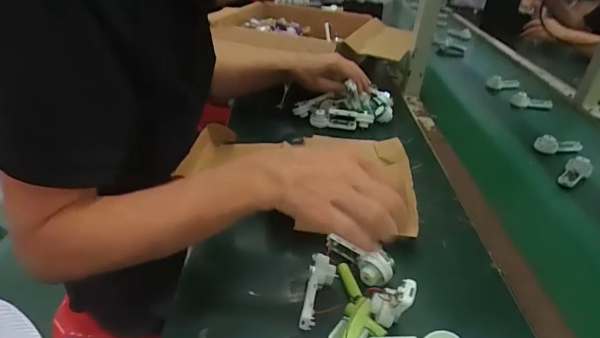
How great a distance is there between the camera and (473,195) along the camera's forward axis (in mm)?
677

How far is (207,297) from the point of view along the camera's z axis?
0.47 m

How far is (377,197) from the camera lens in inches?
13.61

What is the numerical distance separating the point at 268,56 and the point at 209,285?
2.190ft

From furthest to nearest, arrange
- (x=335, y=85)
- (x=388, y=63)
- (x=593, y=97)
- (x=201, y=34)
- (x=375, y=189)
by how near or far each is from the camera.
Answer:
(x=388, y=63) > (x=593, y=97) > (x=335, y=85) > (x=201, y=34) > (x=375, y=189)

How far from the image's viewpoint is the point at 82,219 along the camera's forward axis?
0.38 meters

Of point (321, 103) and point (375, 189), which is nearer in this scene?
point (375, 189)

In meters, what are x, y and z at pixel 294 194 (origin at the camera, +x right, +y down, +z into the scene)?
(-0.005, 0.023, 0.368)

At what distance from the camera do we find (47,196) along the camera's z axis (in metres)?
0.37

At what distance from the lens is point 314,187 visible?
36.0cm

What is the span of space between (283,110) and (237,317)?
20.32 inches

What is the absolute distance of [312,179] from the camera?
36.3cm

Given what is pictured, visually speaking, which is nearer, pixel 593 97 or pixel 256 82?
pixel 256 82

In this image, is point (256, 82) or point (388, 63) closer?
point (256, 82)

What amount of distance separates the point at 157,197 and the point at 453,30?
5.387 feet

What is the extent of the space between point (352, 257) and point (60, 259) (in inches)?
12.76

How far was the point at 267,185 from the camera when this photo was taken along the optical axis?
37.8 centimetres

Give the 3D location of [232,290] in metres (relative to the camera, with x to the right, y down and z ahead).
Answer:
(-0.080, 0.143, 0.474)

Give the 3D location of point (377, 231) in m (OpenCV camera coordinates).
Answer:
(0.069, 0.055, 0.357)

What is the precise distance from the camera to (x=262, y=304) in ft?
1.51

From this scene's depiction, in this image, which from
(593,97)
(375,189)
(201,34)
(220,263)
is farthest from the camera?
(593,97)

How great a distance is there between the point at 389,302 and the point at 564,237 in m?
0.38

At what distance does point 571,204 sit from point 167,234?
64.7 cm
